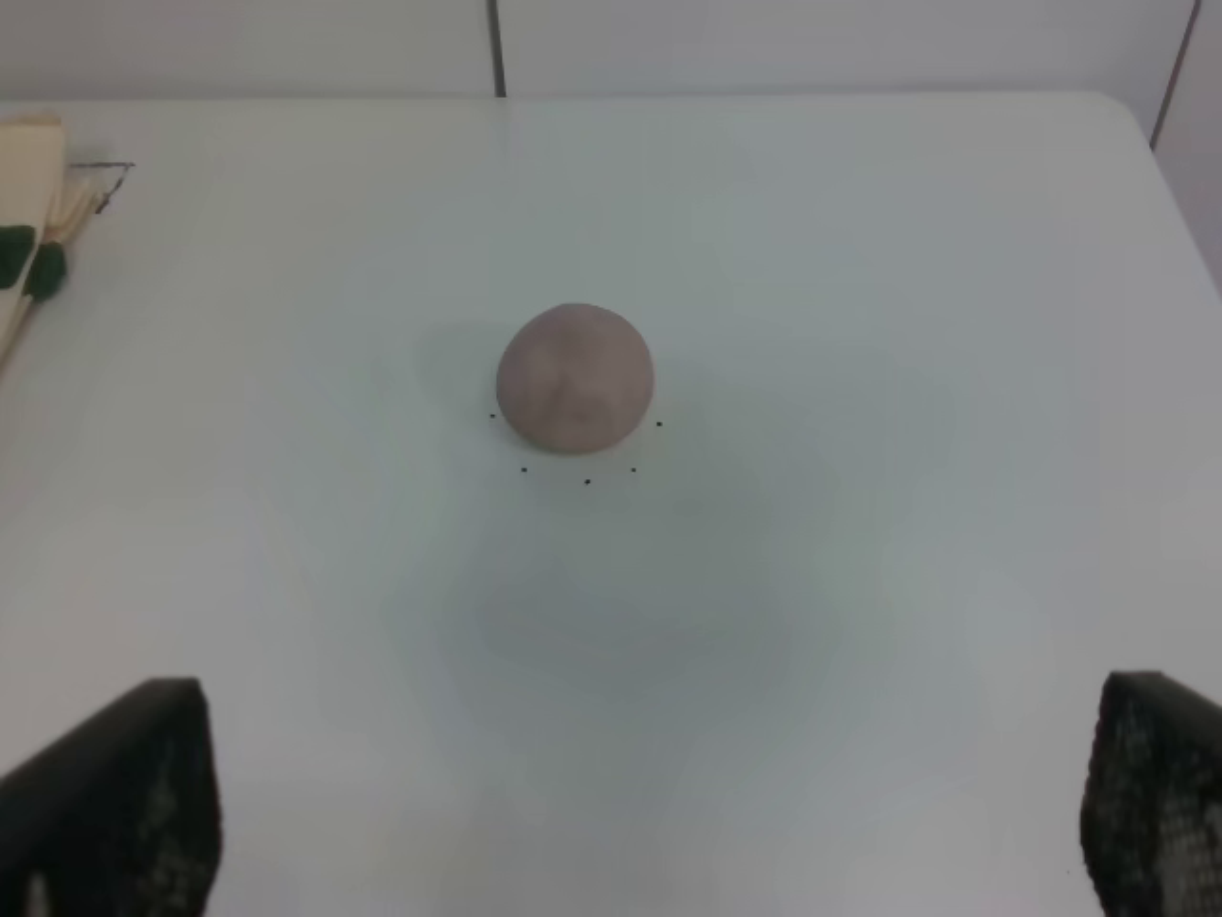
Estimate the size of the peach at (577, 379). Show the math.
Physical span ~ 6.6 cm
Endpoints: (497, 379), (653, 379)
Span in pixels = 653 - 497 = 156 px
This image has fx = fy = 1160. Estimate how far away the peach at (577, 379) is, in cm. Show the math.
Depth = focal length * physical span / span in pixels = 1160 * 6.6 / 156 = 49.1 cm
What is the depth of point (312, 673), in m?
0.43
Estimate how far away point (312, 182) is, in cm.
64.7
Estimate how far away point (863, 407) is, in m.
0.53
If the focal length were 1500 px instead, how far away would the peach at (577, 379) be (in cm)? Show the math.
Depth = focal length * physical span / span in pixels = 1500 * 6.6 / 156 = 63.5 cm
